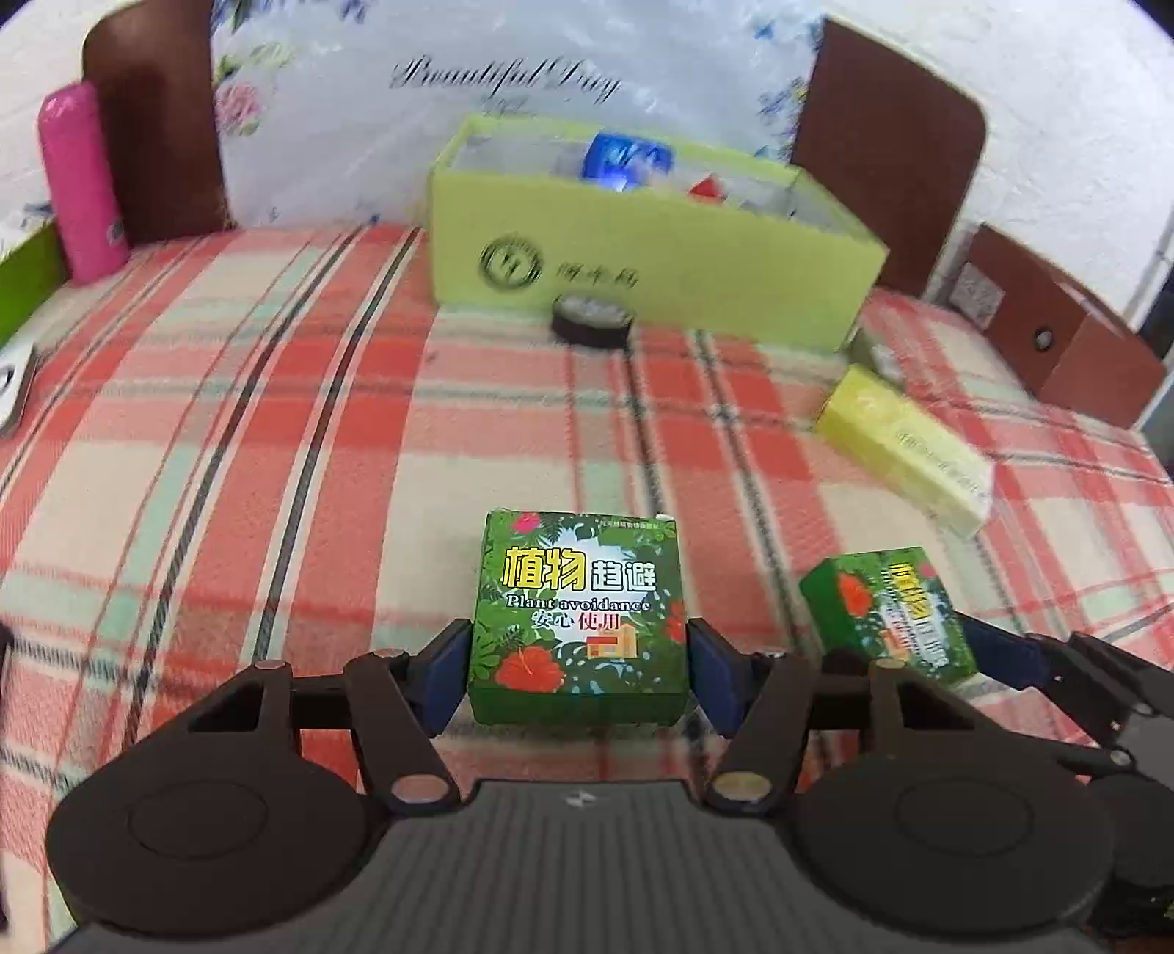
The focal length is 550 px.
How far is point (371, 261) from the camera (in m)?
0.336
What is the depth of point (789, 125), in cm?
35.2
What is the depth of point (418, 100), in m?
0.322
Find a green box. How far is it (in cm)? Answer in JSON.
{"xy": [580, 617], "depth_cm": 14.6}
